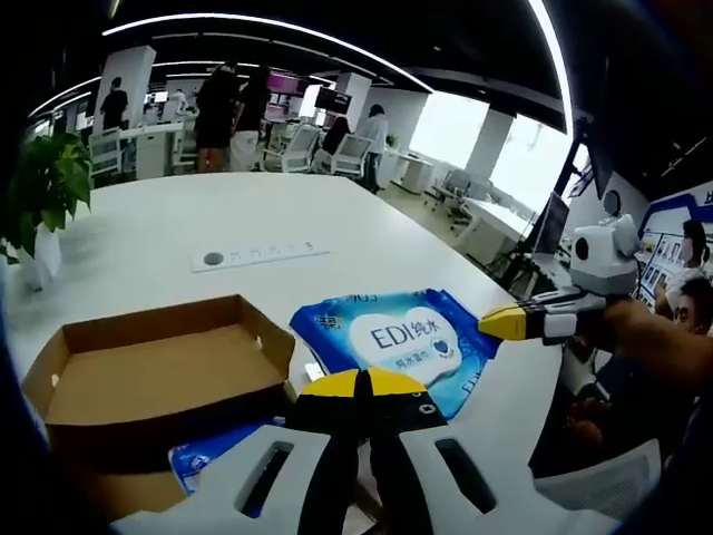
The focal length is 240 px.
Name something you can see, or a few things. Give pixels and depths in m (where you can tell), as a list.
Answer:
- open cardboard shoe box (156, 373)
- white power strip (259, 254): 0.433 m

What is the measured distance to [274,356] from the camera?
0.628ft

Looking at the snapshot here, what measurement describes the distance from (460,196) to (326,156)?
2.507 meters

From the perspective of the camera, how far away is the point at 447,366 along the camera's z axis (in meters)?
0.163

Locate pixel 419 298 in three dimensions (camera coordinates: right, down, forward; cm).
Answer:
(5.3, 3.2, 22.0)

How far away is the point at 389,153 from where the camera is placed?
3845mm

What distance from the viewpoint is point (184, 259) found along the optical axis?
0.349m

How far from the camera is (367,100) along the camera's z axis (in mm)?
5894

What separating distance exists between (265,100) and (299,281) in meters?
2.539

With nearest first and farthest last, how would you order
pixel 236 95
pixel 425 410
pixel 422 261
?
pixel 425 410 < pixel 422 261 < pixel 236 95

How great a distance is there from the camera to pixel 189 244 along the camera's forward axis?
15.16 inches

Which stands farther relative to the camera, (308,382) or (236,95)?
(236,95)

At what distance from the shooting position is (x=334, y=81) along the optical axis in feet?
18.041

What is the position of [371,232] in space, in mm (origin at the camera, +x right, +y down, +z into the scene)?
(20, -93, 671)

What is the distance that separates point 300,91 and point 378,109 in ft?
3.889

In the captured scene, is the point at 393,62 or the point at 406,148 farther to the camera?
the point at 406,148

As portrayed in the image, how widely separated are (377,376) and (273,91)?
3.393 meters

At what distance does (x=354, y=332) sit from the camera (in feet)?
0.497
